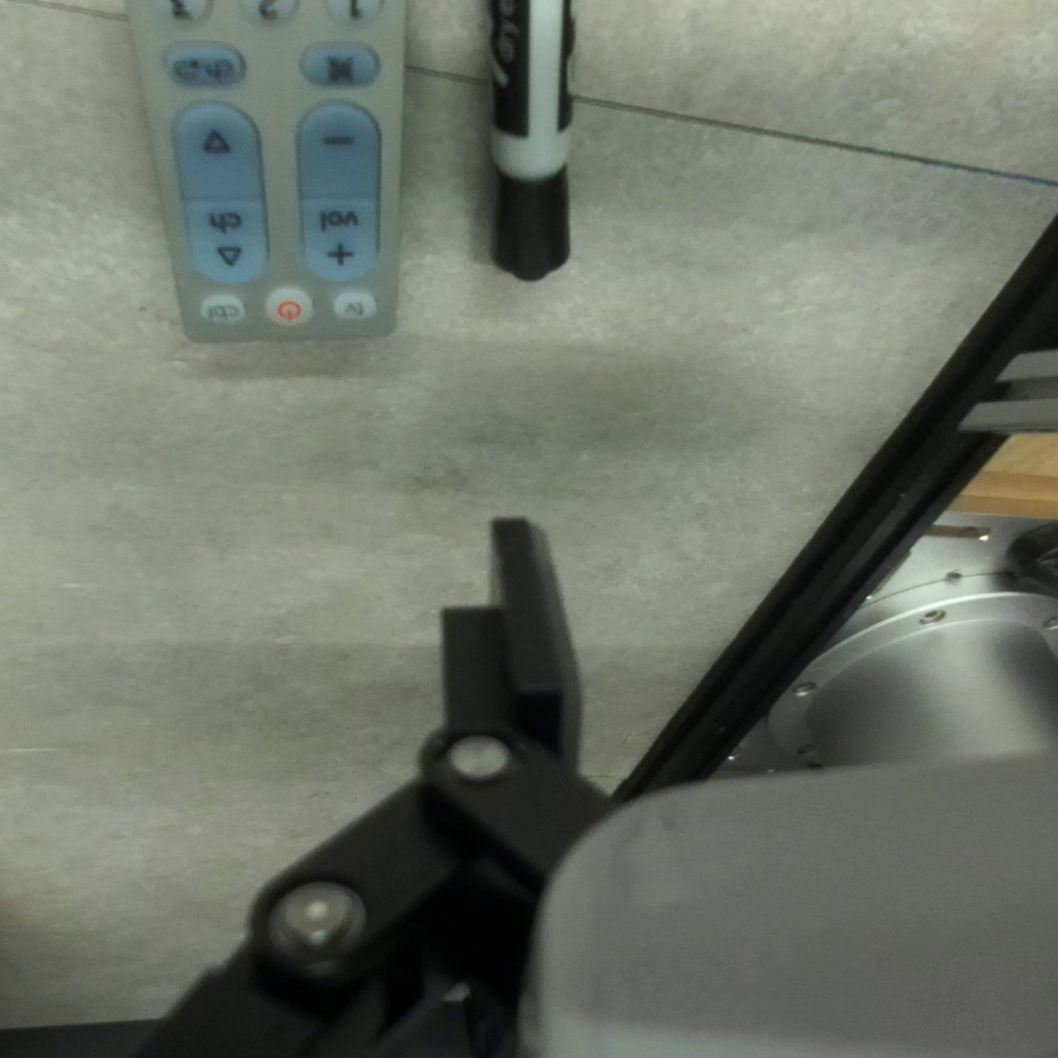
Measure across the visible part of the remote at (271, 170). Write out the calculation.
Real size: about 4.6 cm
Opposite edges: (156, 170), (400, 170)
Size in the image = 400 - 156 = 244 px
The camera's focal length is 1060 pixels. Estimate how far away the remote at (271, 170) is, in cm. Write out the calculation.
Distance = focal length * real size / size in the image = 1060 * 4.6 / 244 = 20.0 cm
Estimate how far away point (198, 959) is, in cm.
57.8
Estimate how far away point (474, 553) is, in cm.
33.6
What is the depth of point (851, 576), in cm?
35.1
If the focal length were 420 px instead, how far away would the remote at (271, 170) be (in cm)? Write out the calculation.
Distance = focal length * real size / size in the image = 420 * 4.6 / 244 = 7.9 cm
